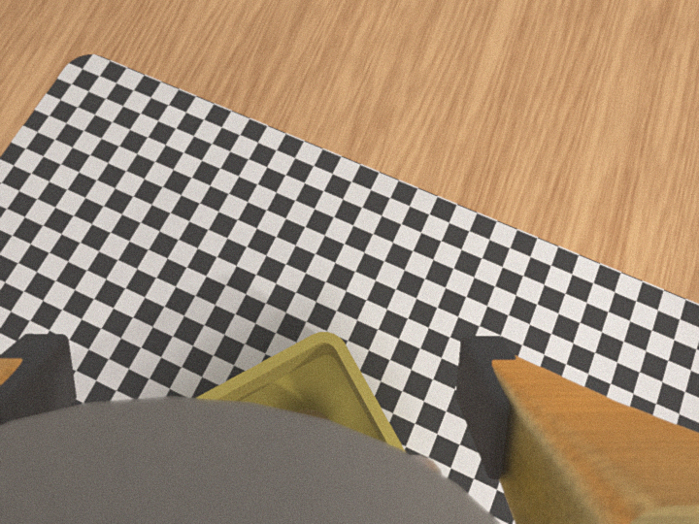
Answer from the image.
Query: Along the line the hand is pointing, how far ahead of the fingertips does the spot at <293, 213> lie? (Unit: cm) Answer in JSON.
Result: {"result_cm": 16.8}
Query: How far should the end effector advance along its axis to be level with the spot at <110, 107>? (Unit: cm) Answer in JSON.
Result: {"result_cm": 20.4}
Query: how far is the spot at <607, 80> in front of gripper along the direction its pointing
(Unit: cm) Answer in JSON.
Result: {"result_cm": 20.8}
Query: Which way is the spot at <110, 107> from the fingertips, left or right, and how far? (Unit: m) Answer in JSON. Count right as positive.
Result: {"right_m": -0.097}
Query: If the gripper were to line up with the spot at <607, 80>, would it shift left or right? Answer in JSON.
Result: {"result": "right"}
